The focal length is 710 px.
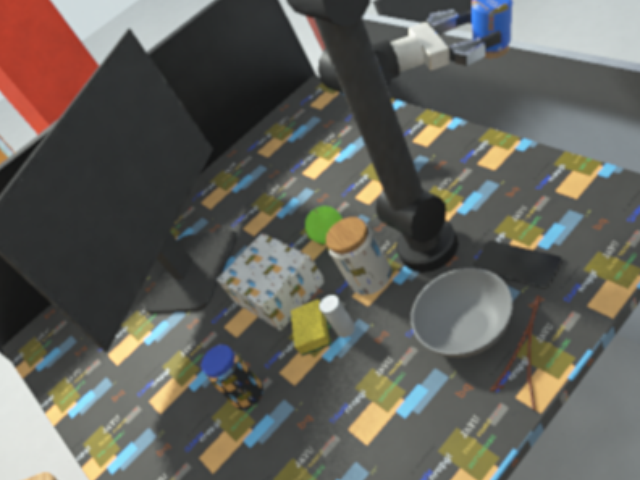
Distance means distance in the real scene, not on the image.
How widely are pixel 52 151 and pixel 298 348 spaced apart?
21.97 inches

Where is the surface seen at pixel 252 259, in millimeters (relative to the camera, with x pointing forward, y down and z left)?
(1437, 38, 132)

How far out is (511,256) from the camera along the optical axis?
1.258 meters

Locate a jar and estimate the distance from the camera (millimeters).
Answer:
(359, 256), 1273 millimeters

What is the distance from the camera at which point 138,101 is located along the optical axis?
58.64 inches

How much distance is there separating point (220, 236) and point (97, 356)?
36.0cm

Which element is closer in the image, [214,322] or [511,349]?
[511,349]

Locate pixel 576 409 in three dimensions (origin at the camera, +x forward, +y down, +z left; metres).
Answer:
(1.851, 0.442, -0.669)

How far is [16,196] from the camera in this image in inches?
47.79

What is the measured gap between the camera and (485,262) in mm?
1274

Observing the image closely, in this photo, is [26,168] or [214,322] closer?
[26,168]

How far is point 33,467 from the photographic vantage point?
2.539 m

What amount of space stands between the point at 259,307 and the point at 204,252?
1.049ft

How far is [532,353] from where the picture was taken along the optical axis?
112.4 cm

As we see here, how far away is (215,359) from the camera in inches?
48.43

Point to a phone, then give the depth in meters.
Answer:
(519,264), 1.239 meters

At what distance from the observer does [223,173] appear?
1834mm

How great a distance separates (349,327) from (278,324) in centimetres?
15.4

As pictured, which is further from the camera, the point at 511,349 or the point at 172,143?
the point at 172,143
